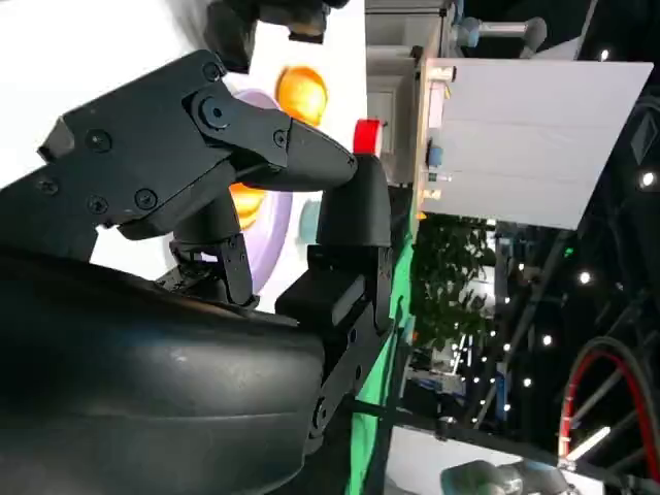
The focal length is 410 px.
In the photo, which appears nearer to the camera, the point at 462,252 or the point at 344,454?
the point at 344,454

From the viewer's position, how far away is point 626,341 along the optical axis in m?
3.712

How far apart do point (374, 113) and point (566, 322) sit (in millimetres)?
3771

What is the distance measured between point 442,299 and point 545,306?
146.6 cm

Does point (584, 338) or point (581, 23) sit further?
point (584, 338)

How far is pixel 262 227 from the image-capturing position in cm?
44.1

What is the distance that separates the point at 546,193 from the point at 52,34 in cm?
256.6

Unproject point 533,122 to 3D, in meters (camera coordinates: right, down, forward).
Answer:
(1.063, -0.679, 2.101)

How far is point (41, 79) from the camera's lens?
0.194 meters

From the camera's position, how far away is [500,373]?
16.667 ft

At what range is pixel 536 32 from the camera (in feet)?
7.685

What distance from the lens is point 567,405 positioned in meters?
4.625

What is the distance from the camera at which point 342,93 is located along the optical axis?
70.9 centimetres

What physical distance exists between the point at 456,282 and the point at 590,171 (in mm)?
1970

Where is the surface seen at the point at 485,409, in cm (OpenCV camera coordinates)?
(202.2, 207.8, 525.7)

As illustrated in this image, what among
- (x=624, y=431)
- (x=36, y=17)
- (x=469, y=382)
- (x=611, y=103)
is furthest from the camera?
(x=469, y=382)

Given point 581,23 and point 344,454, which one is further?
point 581,23

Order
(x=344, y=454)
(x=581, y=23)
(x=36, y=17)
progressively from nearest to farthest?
1. (x=36, y=17)
2. (x=344, y=454)
3. (x=581, y=23)

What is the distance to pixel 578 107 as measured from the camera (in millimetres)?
1999

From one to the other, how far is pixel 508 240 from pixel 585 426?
230.9 centimetres

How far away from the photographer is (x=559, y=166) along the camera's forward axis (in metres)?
2.215

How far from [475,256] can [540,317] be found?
54.22 inches

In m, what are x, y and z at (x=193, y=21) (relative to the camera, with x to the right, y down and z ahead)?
(-0.101, -0.170, 0.295)
